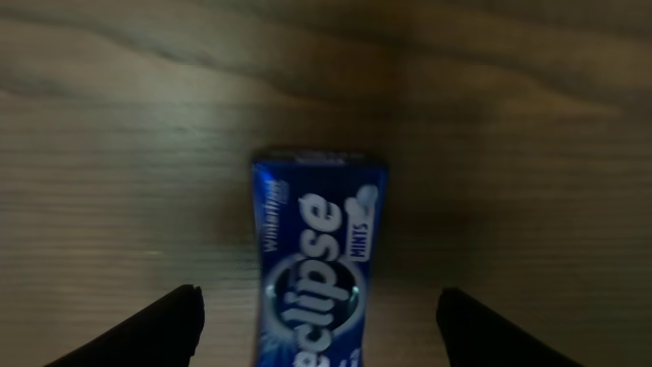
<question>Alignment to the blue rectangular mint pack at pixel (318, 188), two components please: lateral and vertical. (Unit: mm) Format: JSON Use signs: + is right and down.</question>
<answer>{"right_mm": -2, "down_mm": -29}</answer>
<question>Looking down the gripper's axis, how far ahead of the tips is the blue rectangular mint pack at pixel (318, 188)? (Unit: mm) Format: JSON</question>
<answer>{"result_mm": 9}</answer>
